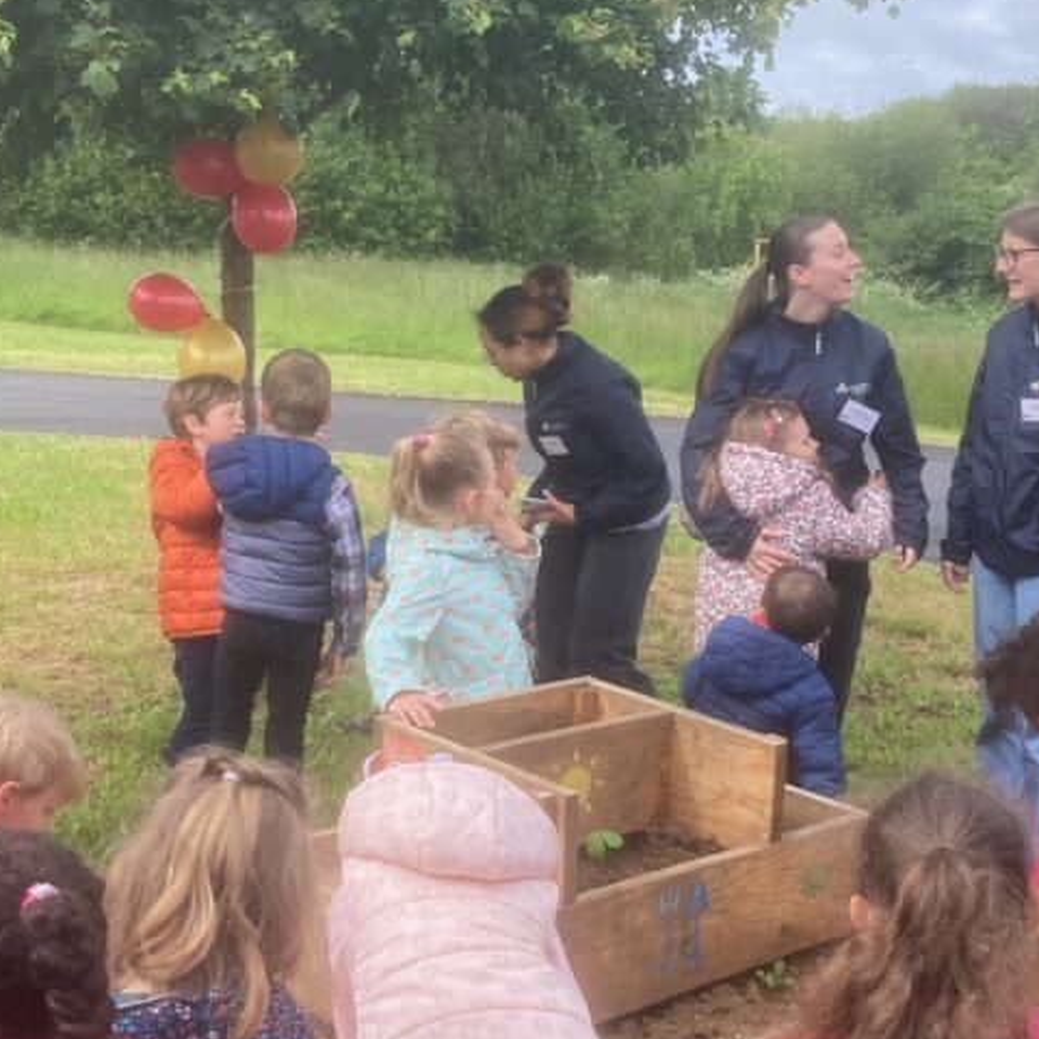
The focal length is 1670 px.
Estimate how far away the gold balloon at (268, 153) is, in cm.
586.3
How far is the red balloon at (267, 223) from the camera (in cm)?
621.5
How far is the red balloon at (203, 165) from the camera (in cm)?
592.6
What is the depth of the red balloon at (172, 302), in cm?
674.2
